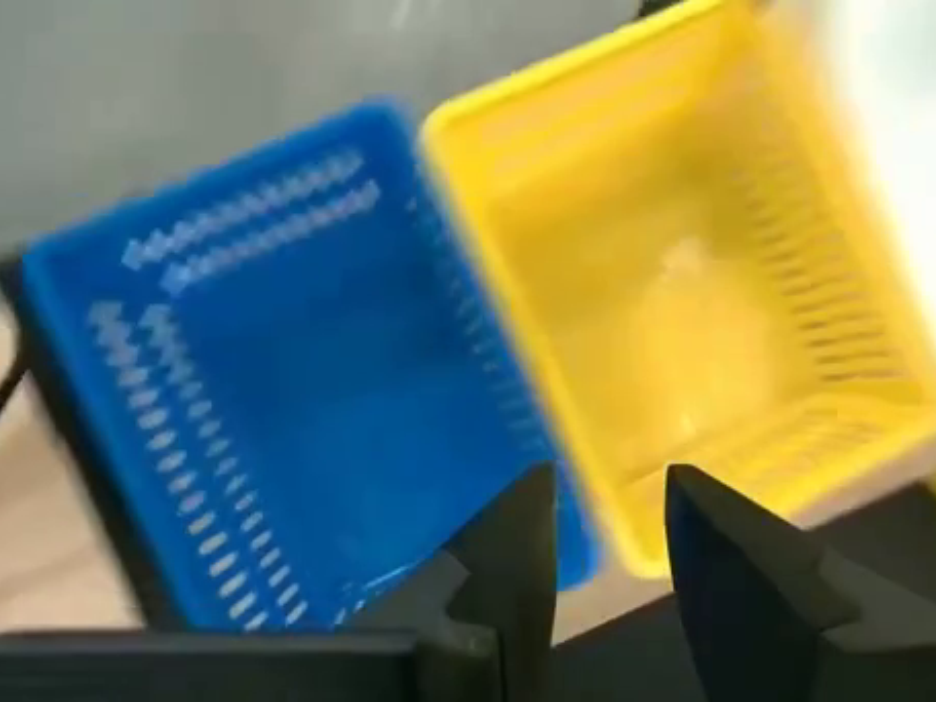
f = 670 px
### If you stood beside the camera facing the same way as the lens, which side is the yellow basket at (682, 257) on, left or right?
right

### Suppose the yellow basket at (682, 257) and a cup placed at the exact middle of the image trade positions. Which way does the cup travel, right or left?
right

